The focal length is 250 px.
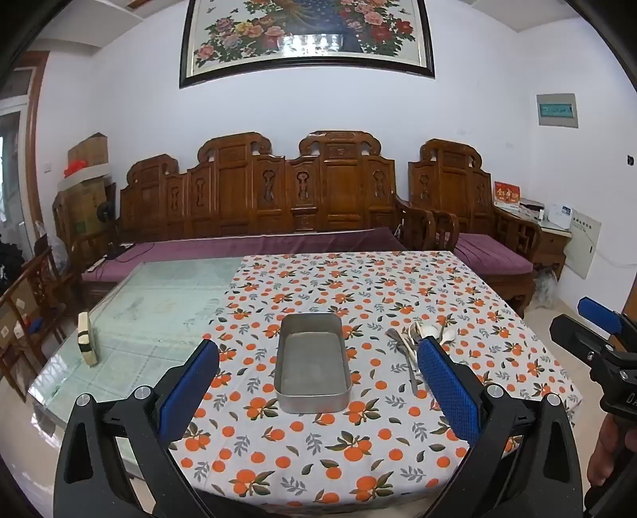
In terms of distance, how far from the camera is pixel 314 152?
144.5cm

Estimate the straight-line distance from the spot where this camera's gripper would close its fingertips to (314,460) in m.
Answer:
0.278

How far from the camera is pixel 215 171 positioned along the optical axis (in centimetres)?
144.9

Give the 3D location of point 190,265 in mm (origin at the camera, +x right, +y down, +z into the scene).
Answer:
(-501, -22, 870)

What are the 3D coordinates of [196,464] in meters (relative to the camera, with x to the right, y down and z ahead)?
(-0.184, 0.290, 0.248)

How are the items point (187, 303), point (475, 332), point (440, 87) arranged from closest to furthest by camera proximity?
point (475, 332), point (187, 303), point (440, 87)

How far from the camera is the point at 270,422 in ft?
1.098

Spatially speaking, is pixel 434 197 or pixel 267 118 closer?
pixel 267 118

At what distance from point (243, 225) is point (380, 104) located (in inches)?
48.37

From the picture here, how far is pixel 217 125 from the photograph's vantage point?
1356 mm

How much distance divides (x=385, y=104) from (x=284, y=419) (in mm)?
1734

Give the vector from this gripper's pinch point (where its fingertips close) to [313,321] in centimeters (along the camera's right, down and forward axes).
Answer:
(-0.9, 7.3, 39.0)

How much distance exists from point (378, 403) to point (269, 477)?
216 mm

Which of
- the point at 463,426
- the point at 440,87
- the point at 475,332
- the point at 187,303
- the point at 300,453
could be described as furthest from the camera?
the point at 440,87

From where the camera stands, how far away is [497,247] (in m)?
1.225

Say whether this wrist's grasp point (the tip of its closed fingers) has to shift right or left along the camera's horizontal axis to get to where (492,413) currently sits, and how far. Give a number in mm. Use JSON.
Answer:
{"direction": "right", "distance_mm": 56}

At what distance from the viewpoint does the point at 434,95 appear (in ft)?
4.107

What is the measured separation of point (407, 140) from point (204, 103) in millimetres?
1433

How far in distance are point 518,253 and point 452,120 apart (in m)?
1.031

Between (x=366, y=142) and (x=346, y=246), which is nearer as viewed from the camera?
(x=346, y=246)

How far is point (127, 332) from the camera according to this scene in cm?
51.2

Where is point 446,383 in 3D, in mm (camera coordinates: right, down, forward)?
(52, 45, 82)

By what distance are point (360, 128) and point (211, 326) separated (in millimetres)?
1456

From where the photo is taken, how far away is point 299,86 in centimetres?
126.7

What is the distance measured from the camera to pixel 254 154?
1435 millimetres

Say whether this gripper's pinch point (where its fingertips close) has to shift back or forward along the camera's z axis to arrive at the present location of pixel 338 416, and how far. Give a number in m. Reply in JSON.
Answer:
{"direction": "forward", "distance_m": 0.215}

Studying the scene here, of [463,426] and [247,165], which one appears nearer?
[463,426]
